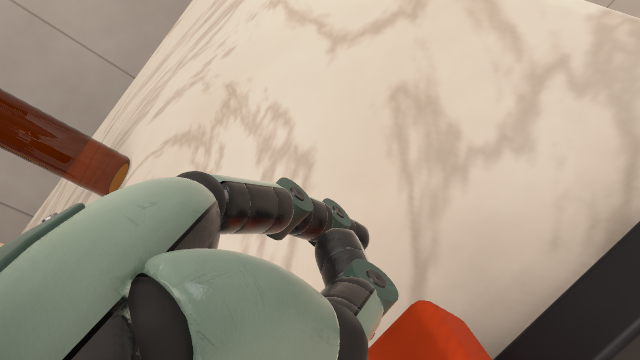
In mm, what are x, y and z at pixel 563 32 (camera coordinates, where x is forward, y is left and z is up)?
(268, -120, 73)

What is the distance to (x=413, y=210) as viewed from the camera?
0.934 ft

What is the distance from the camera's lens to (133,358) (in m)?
0.07

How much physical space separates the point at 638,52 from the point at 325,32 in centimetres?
27.5

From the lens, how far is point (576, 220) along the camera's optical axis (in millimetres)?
216

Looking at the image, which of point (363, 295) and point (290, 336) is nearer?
point (290, 336)

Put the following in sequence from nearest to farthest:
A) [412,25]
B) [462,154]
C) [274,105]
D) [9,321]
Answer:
[9,321]
[462,154]
[412,25]
[274,105]

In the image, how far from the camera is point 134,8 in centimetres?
160.4

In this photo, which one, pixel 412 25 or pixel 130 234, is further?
pixel 412 25

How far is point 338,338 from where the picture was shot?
97mm

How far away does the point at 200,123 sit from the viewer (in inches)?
22.82

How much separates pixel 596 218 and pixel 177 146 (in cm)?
47.2

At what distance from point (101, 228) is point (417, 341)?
0.11 metres

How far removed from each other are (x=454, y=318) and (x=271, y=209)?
7.9 centimetres

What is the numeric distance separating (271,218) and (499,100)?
0.584 feet

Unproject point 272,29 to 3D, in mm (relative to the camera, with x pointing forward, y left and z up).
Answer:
(557, 49, 154)

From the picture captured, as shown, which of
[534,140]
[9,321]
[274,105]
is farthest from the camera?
[274,105]

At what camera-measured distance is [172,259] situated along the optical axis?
81 mm

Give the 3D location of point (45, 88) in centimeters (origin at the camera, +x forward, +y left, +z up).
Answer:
(163.9, 82.8, 27.6)

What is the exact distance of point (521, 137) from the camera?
256mm

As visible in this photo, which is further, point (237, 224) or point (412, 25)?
point (412, 25)

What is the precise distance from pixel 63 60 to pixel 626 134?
168.8cm

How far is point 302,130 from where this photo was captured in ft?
1.35
